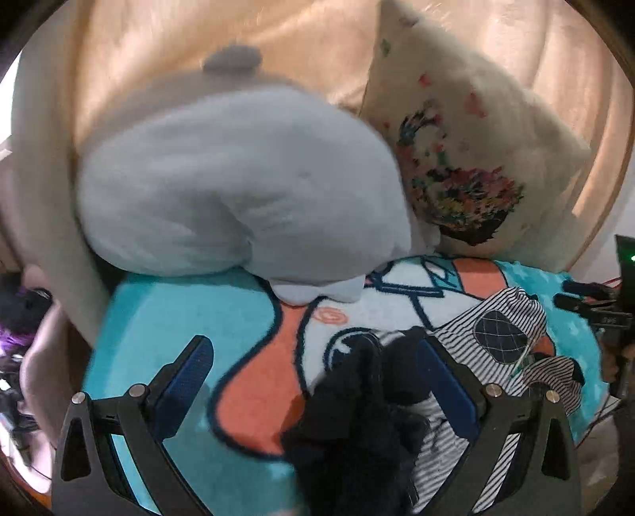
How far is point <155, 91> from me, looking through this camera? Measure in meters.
About 0.148 m
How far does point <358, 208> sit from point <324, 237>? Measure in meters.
About 0.040 m
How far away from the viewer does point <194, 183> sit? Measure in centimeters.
About 16.2 cm
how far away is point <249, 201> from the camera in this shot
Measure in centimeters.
About 17.9 cm
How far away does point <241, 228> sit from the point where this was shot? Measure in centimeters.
About 20.3 cm
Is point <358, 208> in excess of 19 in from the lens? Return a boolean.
False
